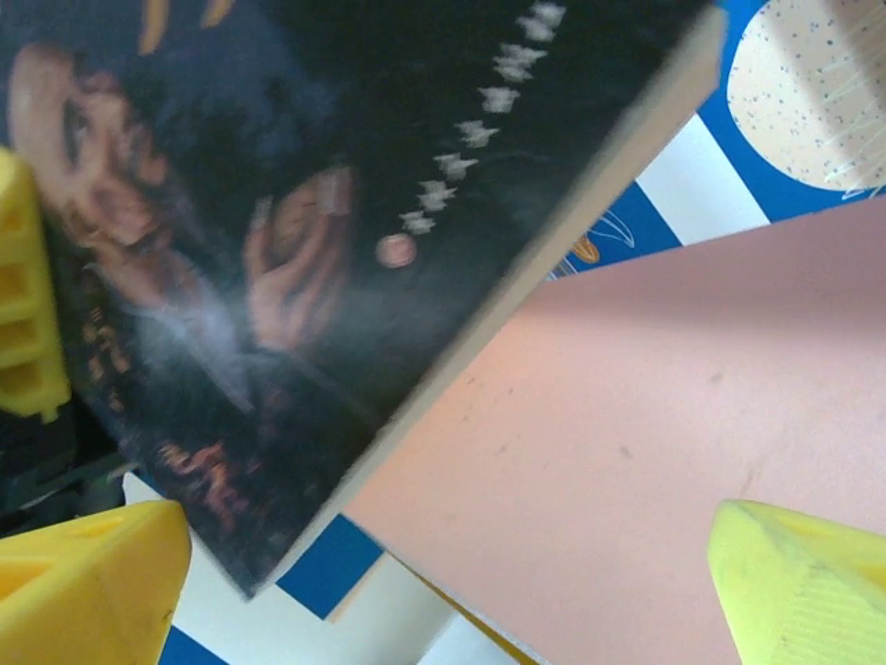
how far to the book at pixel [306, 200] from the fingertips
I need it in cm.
6.0 cm
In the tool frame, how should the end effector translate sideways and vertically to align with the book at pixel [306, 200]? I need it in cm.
2.3 cm to the left / 5.2 cm up
